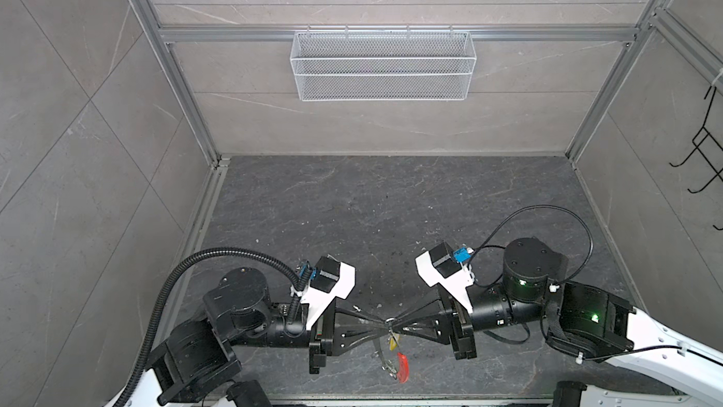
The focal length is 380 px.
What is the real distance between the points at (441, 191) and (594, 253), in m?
0.441
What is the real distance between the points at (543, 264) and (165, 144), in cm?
97.9
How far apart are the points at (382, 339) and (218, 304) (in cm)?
52.5
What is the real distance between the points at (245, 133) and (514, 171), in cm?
86.2
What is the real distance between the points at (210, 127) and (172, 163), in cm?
20.4
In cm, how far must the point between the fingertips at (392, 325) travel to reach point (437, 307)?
7.3
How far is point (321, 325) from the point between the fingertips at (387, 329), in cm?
9.6
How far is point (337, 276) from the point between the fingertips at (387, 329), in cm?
13.0
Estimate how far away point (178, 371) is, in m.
0.434
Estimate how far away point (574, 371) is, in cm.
82.2
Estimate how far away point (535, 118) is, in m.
1.164
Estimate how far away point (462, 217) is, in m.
1.082
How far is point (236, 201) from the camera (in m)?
1.119
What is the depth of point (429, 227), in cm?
105.9
